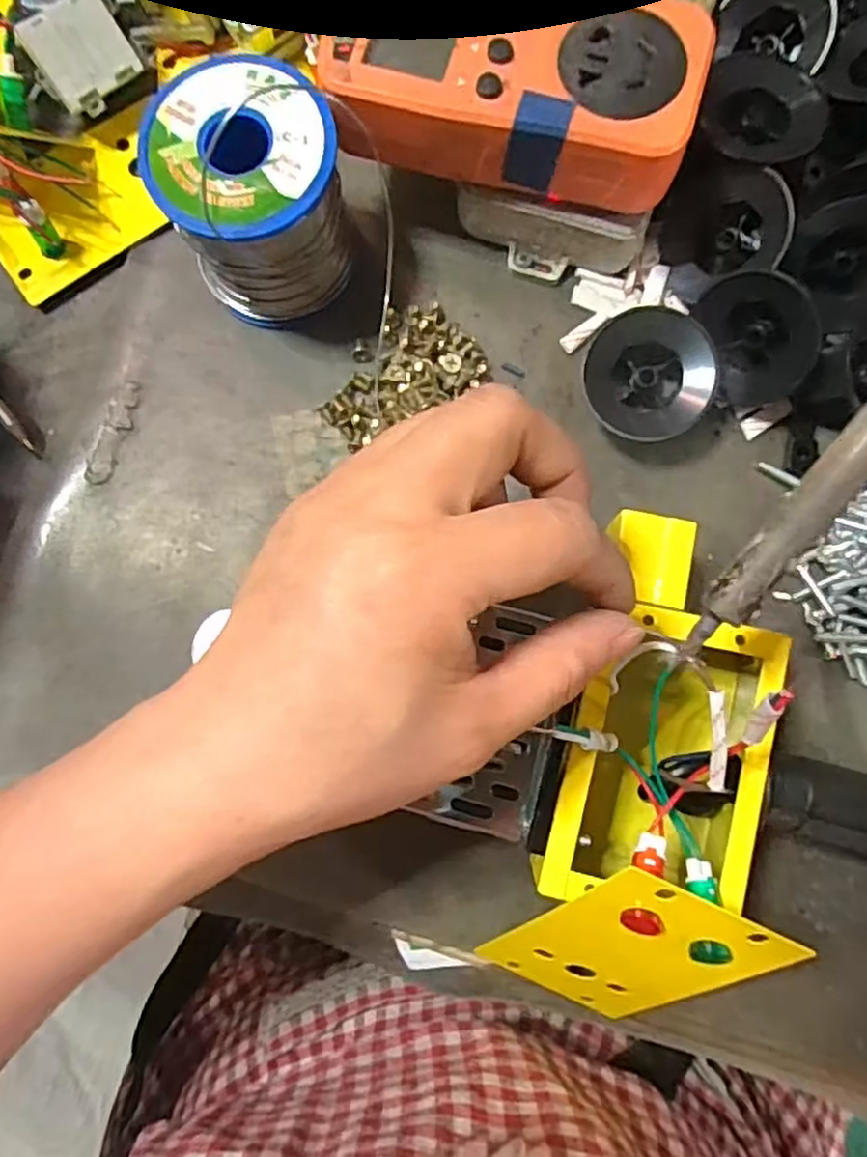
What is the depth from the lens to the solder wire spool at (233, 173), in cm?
25.6
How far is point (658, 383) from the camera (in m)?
0.256
